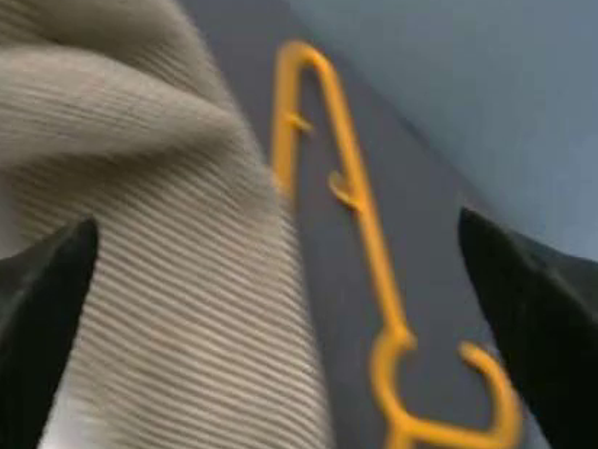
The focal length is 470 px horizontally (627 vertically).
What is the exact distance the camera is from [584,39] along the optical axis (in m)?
0.396

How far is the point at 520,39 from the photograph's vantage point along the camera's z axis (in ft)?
1.371

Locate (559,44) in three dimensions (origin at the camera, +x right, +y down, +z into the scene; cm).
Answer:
(20.6, -10.8, 40.6)

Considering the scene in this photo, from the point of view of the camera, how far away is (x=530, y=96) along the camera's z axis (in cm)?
43.3

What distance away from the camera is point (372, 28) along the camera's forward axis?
18.47 inches

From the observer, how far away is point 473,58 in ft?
1.451

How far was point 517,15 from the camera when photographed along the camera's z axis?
41.0 cm

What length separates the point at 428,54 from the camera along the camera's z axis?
1.506 feet

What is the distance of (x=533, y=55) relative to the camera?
1.376ft

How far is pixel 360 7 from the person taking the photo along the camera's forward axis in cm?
46.4
